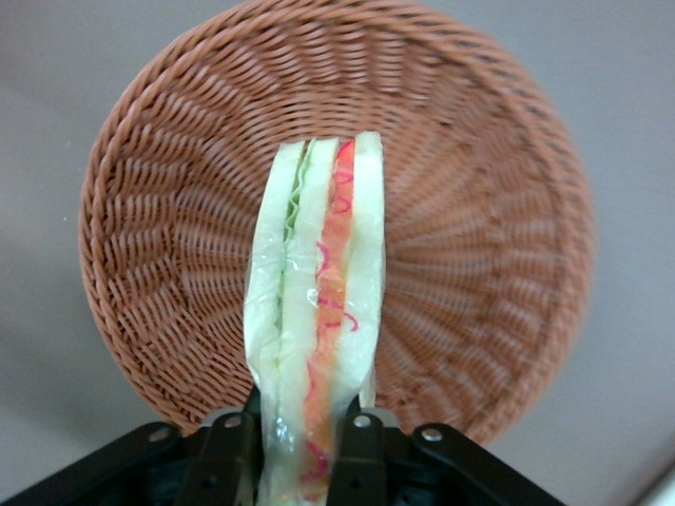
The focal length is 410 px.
Q: Locate a sandwich with one point.
A: 316,306
Q: Camera distance of point 306,60? (Unit: metres) Round it.
A: 0.23
Q: Point to the basket, then give the depth in metres.
A: 475,242, 0.26 m
Q: From where this photo was taken, how far away is point 561,312? (Unit: metres) Round it.
A: 0.23
